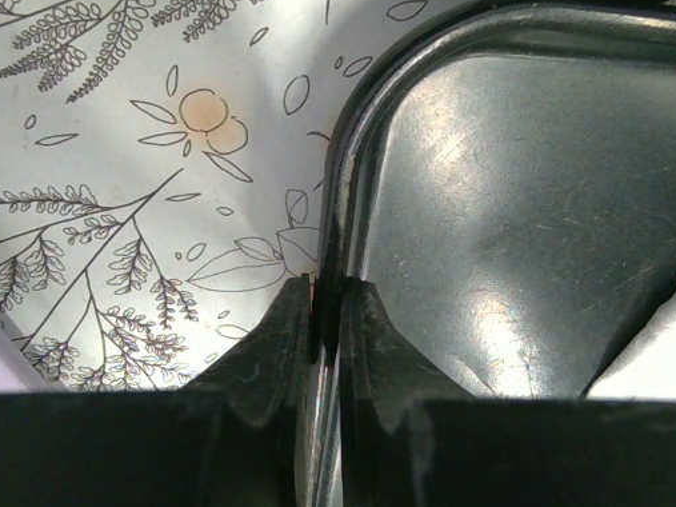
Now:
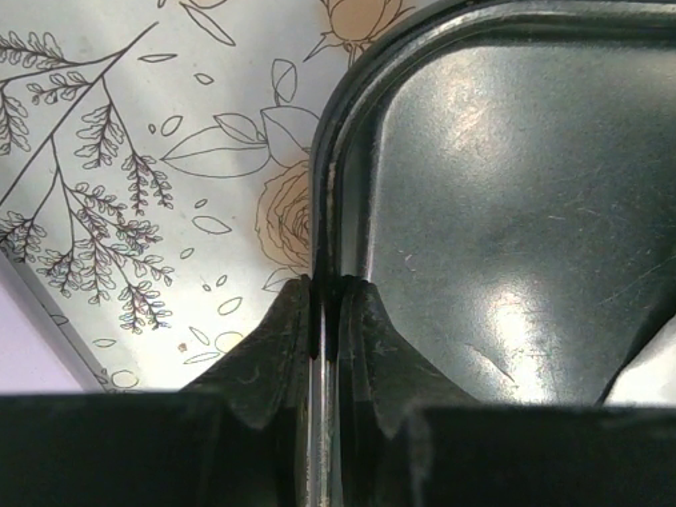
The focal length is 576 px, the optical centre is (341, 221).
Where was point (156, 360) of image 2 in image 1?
hidden
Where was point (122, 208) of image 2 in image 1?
[150, 325]
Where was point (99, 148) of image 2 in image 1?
[129, 276]
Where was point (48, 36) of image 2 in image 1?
[84, 187]
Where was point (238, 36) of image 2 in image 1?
[254, 174]
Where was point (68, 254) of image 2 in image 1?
[100, 369]
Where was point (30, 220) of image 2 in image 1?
[64, 343]
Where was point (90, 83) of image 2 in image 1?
[121, 223]
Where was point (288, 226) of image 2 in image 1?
hidden
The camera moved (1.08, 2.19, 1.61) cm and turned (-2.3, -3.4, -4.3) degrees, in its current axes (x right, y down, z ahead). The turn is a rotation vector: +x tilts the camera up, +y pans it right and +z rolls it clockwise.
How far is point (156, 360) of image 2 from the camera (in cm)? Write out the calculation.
In image 1: hidden, so can't triangulate
Depth by eye ≈ 17.4 cm
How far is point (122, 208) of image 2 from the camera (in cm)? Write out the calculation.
In image 1: (150, 325)
Lens distortion: small
With the camera's turn undone = (150, 325) rotated by (2.3, 3.4, 4.3) degrees = (182, 287)
Shift in y = 287 − 208 = 79 px
Pixels from centre = 287 − 221 = 66 px
Depth = (focal length × move down − pixels from centre × move ahead) ÷ shift = (576 × 2.19 − 66 × 1.61) ÷ 79 = (1261.44 − 106.26) ÷ 79 = 1155.18 ÷ 79 = 14.6 cm
